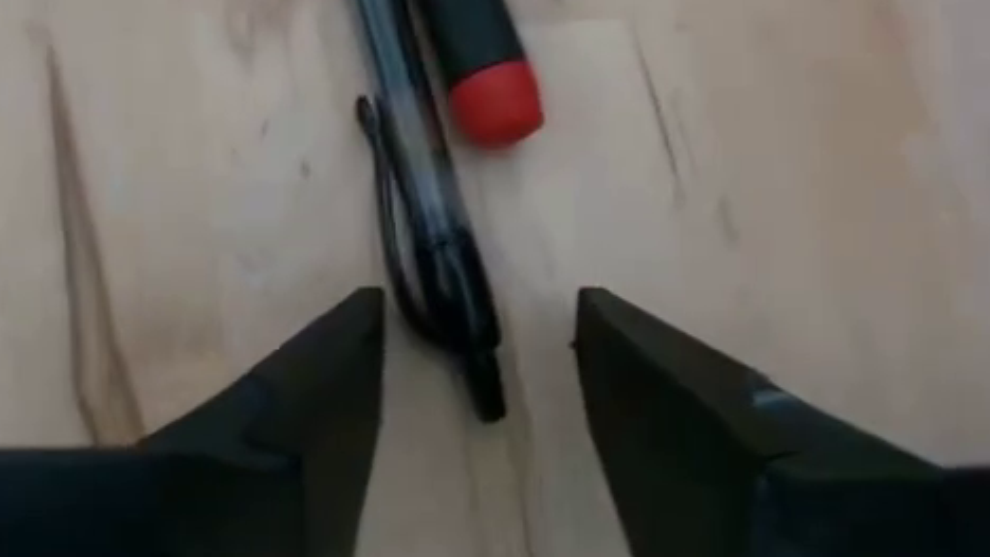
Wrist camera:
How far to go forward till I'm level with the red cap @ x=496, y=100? roughly 0.3 inches
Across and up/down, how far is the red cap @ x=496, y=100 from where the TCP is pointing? right 0.1 inches, up 1.2 inches
